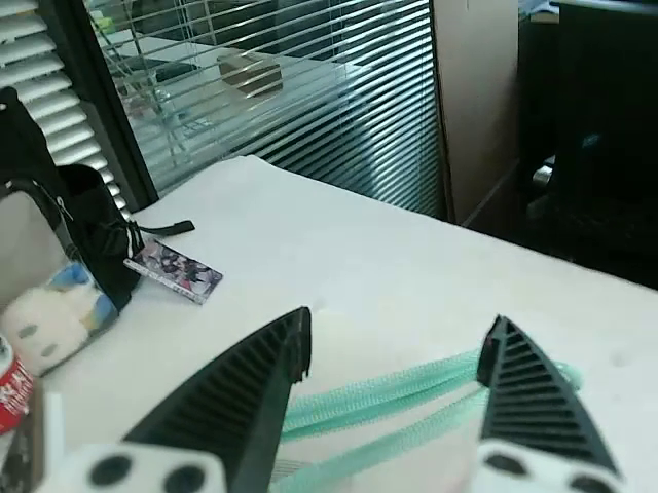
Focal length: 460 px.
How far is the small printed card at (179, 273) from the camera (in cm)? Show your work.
Physical size ≈ 9.9 cm
Edges: (139, 252), (213, 290)
Size in the image = √((213 - 139)² + (290 - 252)²) = 83 px
Distance = focal length · physical size / size in the image = 460 · 9.9 / 83 = 54.9 cm
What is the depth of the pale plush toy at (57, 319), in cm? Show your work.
Physical size ≈ 7.3 cm
Edges: (35, 287), (77, 347)
Size in the image = √((77 - 35)² + (347 - 287)²) = 73 px
Distance = focal length · physical size / size in the image = 460 · 7.3 / 73 = 46.0 cm
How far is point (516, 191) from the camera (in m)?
1.620
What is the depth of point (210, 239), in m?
0.600
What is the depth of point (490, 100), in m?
1.278
